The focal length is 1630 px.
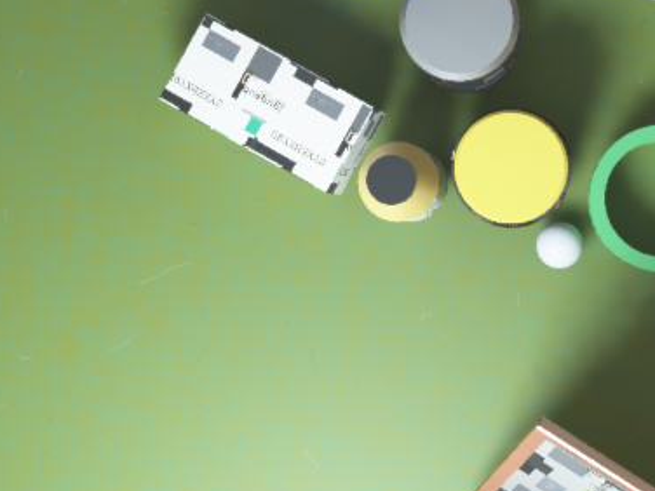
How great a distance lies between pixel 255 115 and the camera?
1043 mm

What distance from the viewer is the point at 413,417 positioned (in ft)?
3.63

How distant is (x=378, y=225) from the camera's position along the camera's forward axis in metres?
1.11

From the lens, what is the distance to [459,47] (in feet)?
3.24

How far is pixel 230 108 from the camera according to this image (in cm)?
104.5

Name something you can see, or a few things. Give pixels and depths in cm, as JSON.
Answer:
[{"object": "bottle", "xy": [403, 181], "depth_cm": 95.9}]

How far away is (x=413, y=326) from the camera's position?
110.6 cm

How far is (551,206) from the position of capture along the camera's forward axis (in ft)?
3.25

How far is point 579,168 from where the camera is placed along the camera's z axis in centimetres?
108.8
